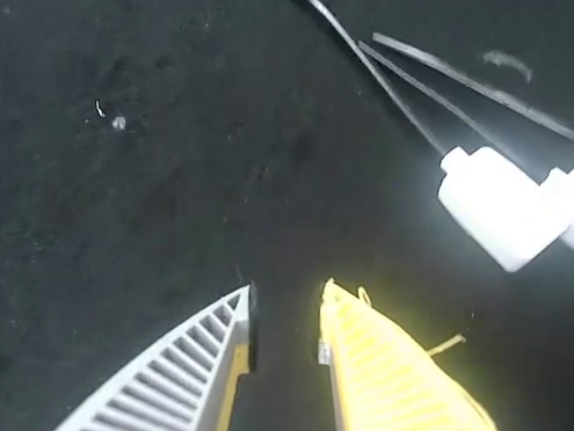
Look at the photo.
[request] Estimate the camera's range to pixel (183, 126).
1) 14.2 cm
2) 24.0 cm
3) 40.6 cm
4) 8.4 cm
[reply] 2
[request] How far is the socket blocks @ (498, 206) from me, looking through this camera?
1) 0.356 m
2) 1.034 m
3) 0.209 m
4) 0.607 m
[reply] 3
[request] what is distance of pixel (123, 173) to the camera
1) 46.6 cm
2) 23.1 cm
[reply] 2
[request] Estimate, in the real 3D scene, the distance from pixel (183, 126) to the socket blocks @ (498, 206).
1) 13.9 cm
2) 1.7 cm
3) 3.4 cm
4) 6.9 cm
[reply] 1
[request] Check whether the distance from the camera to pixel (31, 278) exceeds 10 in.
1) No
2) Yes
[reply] 1
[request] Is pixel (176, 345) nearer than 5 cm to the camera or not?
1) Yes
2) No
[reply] 2
